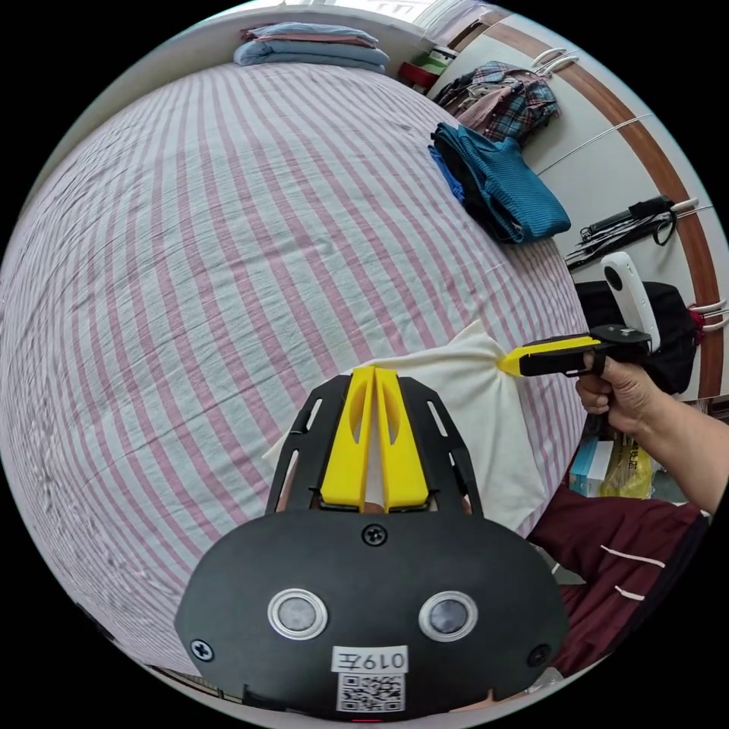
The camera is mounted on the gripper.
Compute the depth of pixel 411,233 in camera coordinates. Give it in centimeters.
19.3

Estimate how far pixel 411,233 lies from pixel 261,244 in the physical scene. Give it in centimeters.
14.6

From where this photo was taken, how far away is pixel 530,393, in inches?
9.2

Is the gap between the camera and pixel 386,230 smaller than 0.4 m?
yes

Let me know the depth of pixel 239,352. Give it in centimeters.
13.3

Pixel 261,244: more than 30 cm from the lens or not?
no

